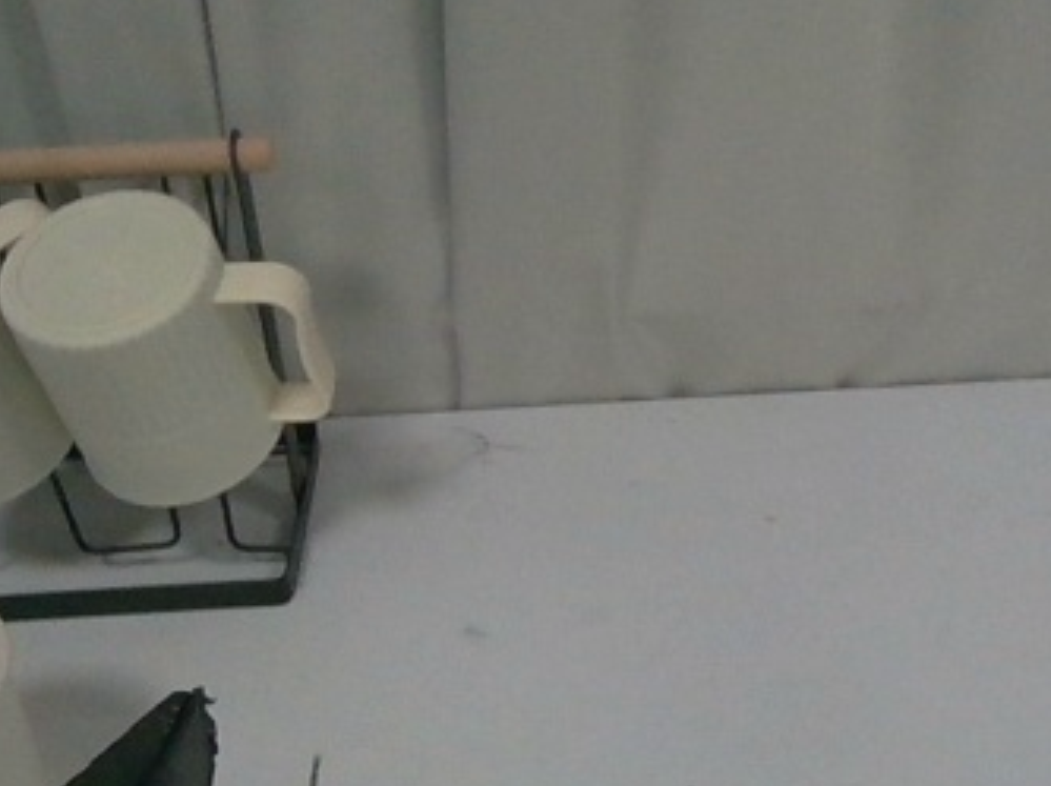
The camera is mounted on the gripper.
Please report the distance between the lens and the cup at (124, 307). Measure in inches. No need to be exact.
approximately 17 in
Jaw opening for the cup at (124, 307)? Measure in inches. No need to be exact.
approximately 4 in
